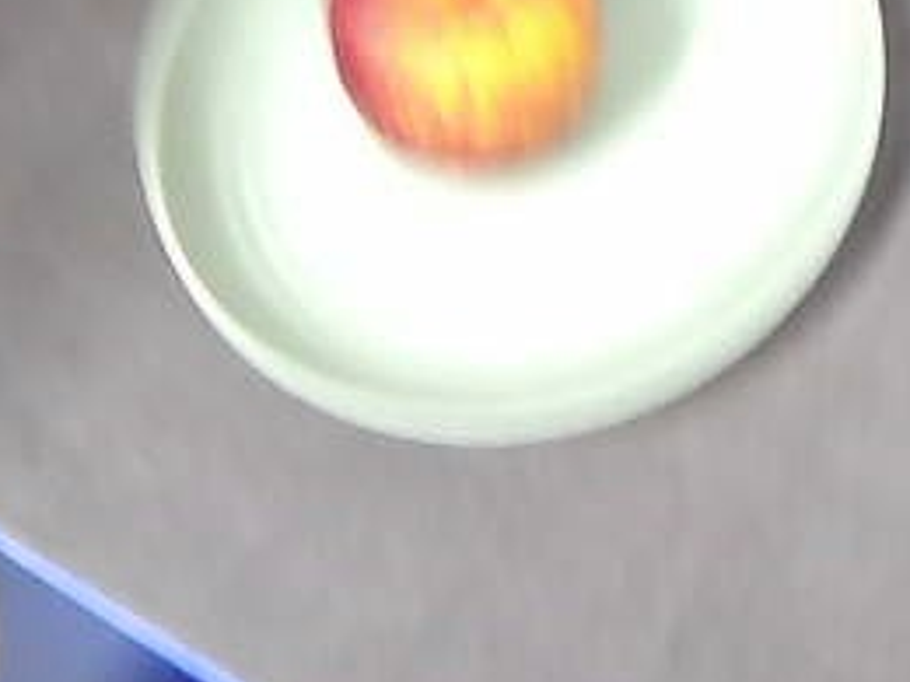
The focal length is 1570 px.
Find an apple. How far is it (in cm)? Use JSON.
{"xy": [463, 26], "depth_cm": 37.5}
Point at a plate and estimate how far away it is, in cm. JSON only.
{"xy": [736, 187], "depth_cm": 41.4}
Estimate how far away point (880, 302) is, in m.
0.40
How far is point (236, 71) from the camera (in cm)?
44.4
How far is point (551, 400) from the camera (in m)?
0.39
